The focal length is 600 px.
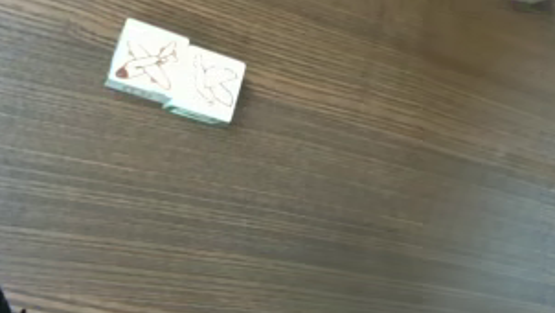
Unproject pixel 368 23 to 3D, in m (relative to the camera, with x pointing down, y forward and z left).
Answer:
(-0.078, 0.343, -0.054)

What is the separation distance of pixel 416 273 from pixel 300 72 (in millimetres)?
136

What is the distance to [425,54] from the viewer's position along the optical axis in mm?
355

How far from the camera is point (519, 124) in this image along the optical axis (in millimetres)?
378

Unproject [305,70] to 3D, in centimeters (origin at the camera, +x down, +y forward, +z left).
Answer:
(-4.8, 33.0, -1.6)

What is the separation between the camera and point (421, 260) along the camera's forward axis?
35.4 centimetres

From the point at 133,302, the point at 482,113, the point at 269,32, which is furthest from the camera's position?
the point at 482,113

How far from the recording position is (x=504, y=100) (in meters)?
0.374

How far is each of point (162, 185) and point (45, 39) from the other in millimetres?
90

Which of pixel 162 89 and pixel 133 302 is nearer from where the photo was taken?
pixel 162 89

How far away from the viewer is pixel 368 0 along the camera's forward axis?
343 mm

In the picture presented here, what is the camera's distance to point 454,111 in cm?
36.2

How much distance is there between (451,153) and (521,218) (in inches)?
2.62

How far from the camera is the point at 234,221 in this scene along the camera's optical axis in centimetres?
31.7

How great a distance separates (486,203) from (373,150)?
0.085m

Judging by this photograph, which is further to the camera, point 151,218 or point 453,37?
point 453,37

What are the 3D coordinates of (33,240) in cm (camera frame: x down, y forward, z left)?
(3.8, 28.7, 11.3)

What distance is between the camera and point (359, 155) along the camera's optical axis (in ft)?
1.119

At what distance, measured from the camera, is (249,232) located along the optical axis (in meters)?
0.320

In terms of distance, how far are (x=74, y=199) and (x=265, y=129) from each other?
102 millimetres

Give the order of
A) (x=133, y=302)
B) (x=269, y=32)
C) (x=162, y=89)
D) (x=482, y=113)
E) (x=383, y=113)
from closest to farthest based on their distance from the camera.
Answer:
(x=162, y=89) < (x=133, y=302) < (x=269, y=32) < (x=383, y=113) < (x=482, y=113)

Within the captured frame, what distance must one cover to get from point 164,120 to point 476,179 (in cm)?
19.4

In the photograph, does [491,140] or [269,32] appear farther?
[491,140]
